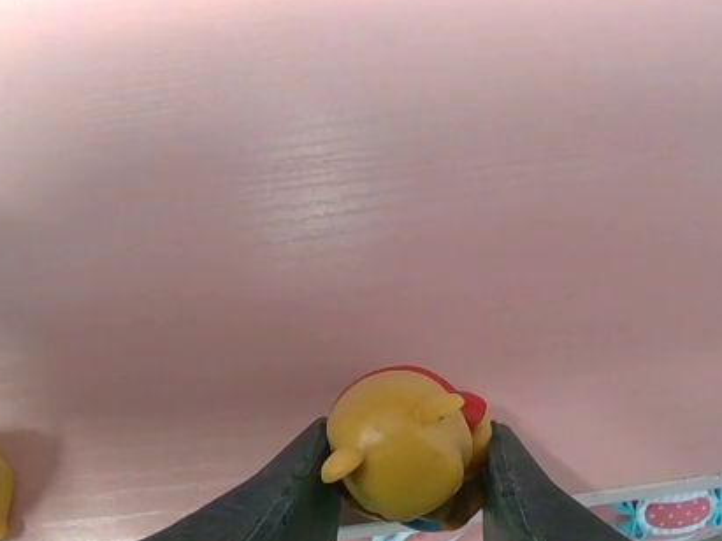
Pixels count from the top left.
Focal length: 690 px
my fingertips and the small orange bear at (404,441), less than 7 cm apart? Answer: yep
